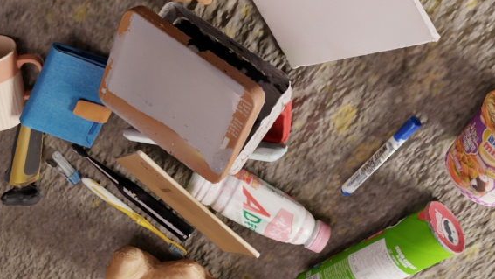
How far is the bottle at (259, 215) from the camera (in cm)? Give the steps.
Edges: (194, 173), (328, 240)
Physical size ≈ 19.9 cm
Size in pixels = √((328 − 194)² + (240 − 173)²) = 150 px
Focal length ≈ 800 px
Distance = focal length × physical size / size in pixels = 800 × 19.9 / 150 = 106.1 cm
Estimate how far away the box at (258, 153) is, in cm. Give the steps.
Edges: (124, 137), (292, 107)
Physical size ≈ 21.2 cm
Size in pixels = √((292 − 124)² + (137 − 107)²) = 171 px
Distance = focal length × physical size / size in pixels = 800 × 21.2 / 171 = 99.2 cm
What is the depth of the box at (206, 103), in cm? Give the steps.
Edges: (118, 26), (271, 128)
Physical size ≈ 20.1 cm
Size in pixels = √((271 − 118)² + (128 − 26)²) = 184 px
Distance = focal length × physical size / size in pixels = 800 × 20.1 / 184 = 87.4 cm
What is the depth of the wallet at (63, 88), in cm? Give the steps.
Edges: (85, 51), (56, 136)
Physical size ≈ 11.8 cm
Size in pixels = √((85 − 56)² + (136 − 51)²) = 90 px
Distance = focal length × physical size / size in pixels = 800 × 11.8 / 90 = 104.9 cm
